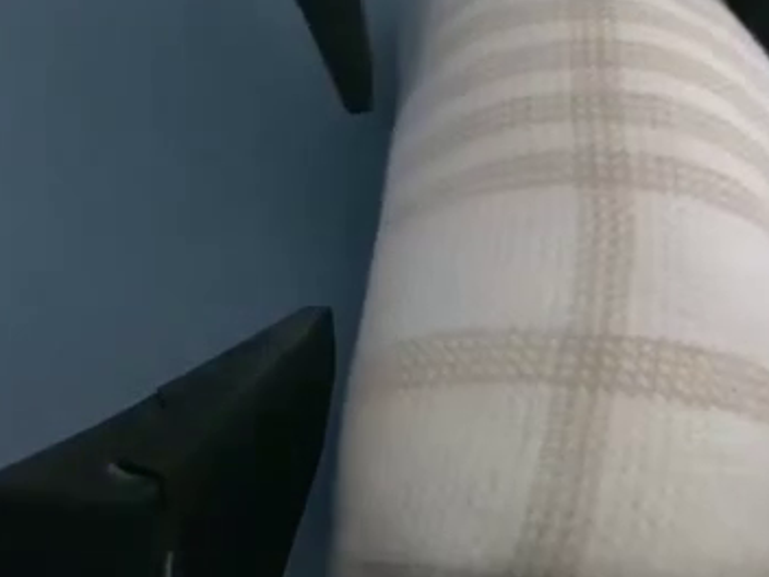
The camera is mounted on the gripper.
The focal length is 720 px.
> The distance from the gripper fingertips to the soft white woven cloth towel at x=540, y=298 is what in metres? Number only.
0.035
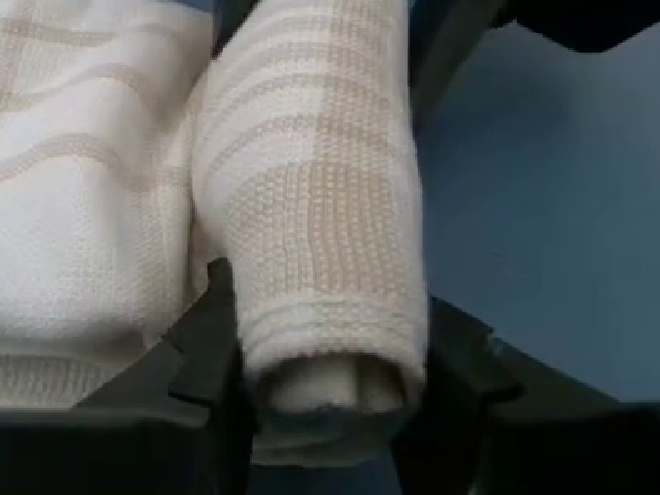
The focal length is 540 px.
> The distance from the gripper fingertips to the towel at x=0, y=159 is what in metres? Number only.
0.078
